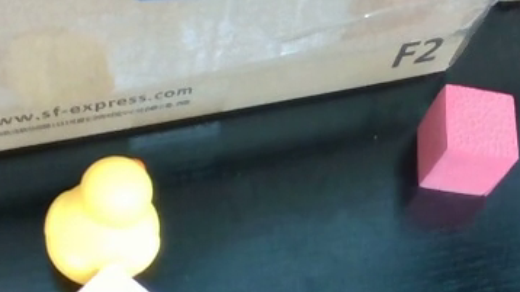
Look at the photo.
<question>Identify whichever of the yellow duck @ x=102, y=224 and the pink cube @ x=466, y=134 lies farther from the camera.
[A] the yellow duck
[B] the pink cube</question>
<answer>[B] the pink cube</answer>
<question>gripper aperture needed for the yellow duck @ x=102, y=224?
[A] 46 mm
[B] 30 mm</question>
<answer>[A] 46 mm</answer>
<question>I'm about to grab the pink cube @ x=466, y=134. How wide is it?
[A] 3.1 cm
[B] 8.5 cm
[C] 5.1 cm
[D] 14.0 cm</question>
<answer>[C] 5.1 cm</answer>
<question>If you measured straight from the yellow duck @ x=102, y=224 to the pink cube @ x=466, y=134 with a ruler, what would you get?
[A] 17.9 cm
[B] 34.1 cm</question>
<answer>[A] 17.9 cm</answer>
